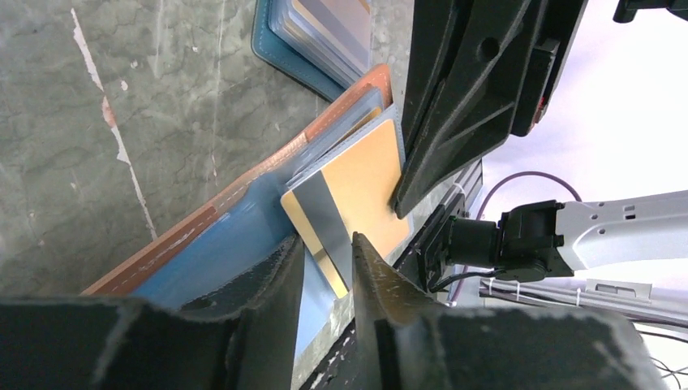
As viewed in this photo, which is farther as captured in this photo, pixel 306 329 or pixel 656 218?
pixel 656 218

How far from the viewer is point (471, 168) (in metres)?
0.64

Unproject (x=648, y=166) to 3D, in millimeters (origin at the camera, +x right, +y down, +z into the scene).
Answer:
(505, -51, 572)

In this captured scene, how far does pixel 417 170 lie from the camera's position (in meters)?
0.16

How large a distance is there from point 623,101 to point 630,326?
692mm

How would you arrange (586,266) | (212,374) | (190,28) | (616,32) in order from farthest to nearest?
(616,32) > (586,266) > (190,28) > (212,374)

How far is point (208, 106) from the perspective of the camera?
15.6cm

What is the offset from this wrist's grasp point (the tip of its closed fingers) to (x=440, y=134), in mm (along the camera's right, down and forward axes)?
(49, -45, 5)

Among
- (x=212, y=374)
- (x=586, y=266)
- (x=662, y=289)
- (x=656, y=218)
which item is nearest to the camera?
(x=212, y=374)

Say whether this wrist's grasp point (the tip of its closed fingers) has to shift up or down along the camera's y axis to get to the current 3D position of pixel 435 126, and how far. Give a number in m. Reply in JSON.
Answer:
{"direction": "up", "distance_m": 0.049}

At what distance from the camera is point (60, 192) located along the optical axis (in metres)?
0.11

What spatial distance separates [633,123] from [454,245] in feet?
1.27

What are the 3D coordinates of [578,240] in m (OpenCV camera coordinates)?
(0.248, 0.046, 0.367)

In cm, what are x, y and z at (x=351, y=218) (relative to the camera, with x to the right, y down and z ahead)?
(0.4, 0.9, 15.3)

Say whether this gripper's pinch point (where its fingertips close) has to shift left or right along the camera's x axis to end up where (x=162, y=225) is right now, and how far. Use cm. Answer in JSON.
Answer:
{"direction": "left", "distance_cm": 6.7}

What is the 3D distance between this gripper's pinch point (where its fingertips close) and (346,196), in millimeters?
20

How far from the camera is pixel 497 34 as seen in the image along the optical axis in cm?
13.5

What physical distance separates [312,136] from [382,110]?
0.112 ft

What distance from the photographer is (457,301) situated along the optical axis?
59.4 cm

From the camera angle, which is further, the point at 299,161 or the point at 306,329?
the point at 306,329

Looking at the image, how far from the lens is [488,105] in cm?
17.2

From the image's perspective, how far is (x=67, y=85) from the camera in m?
0.11

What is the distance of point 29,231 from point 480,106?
0.18 m

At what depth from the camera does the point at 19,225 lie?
10.3 centimetres

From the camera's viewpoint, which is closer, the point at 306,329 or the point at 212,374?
the point at 212,374

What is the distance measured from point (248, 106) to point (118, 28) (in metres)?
0.06

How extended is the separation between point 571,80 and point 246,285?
26.63 inches
